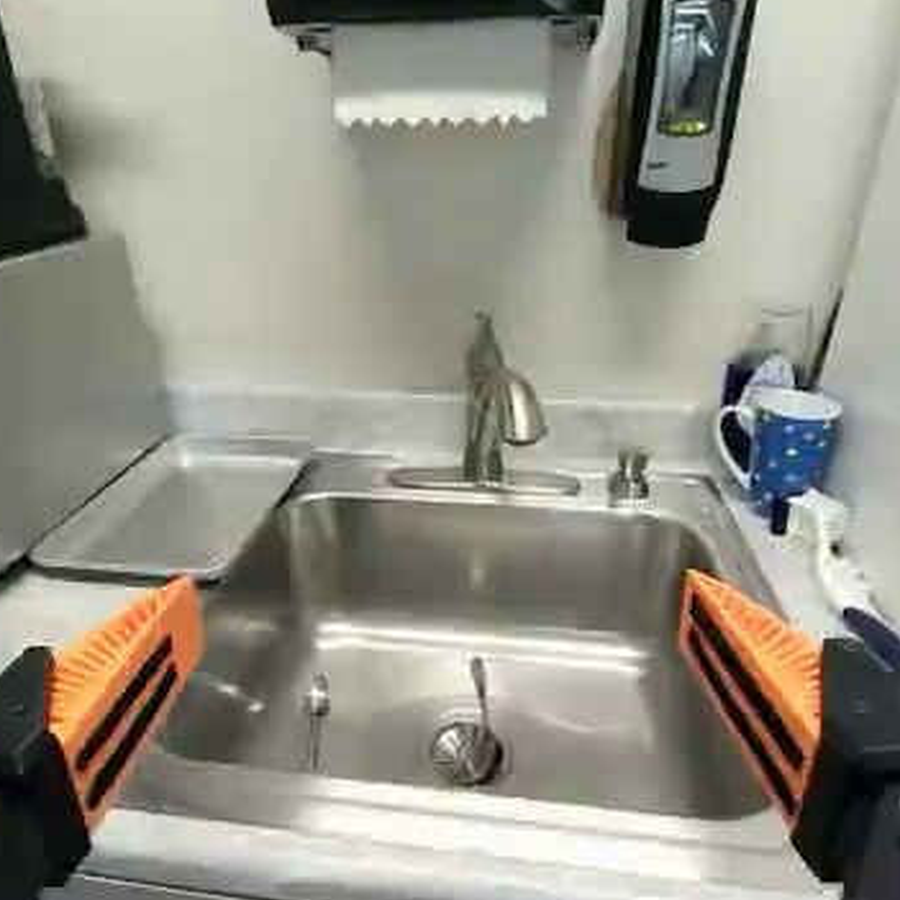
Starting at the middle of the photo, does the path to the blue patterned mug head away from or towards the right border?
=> towards
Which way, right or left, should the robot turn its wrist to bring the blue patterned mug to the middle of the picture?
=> right
